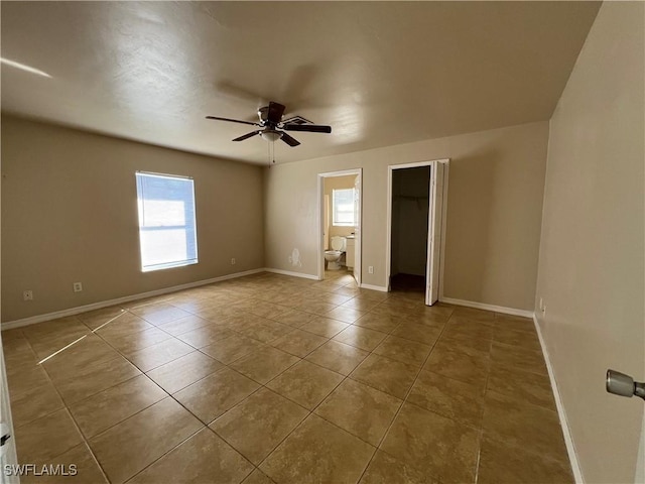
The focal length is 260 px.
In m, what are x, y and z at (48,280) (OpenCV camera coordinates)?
(-3.44, 0.49, 3.26)

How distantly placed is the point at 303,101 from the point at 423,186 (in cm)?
349

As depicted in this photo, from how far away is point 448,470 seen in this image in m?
1.34

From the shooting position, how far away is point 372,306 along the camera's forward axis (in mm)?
3725

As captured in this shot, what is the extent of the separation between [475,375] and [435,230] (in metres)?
1.94

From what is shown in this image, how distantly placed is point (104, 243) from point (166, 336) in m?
1.94

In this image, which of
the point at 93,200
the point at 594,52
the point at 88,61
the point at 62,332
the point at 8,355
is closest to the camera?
the point at 594,52

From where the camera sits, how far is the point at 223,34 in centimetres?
163

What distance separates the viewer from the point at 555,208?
93.0 inches

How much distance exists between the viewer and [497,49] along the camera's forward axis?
177 cm

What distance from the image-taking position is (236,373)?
2.17 metres

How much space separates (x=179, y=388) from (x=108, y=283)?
274 cm

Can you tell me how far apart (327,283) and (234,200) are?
8.56 ft

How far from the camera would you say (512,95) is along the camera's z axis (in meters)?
2.41

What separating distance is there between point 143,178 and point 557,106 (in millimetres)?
5368

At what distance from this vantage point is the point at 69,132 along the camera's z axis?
333 cm

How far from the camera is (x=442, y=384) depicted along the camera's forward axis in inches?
79.1

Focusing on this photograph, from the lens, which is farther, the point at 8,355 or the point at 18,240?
the point at 18,240

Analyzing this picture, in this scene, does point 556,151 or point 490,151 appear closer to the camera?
point 556,151

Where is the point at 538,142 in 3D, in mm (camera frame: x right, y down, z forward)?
(2575, -1183, 3086)

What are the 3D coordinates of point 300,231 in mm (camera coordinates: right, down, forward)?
(-459, -224, 5492)

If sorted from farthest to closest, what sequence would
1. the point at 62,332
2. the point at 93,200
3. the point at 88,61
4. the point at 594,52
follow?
the point at 93,200 > the point at 62,332 > the point at 88,61 > the point at 594,52

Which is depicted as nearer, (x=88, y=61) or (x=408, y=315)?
(x=88, y=61)
